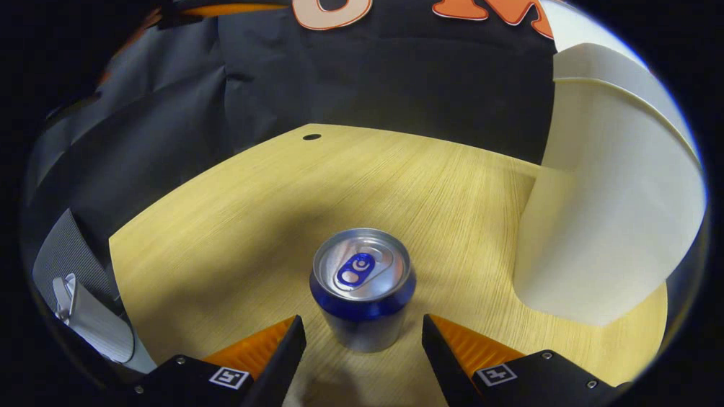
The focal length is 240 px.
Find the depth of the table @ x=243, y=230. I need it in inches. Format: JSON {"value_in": 11.3}
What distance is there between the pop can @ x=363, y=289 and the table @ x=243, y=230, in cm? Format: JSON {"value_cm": 25.0}
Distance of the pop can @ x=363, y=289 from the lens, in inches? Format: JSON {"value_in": 4.0}
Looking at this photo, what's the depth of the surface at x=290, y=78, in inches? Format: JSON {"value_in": 23.5}
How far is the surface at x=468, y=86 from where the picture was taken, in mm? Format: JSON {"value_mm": 412}
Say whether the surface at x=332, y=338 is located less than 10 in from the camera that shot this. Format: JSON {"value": true}
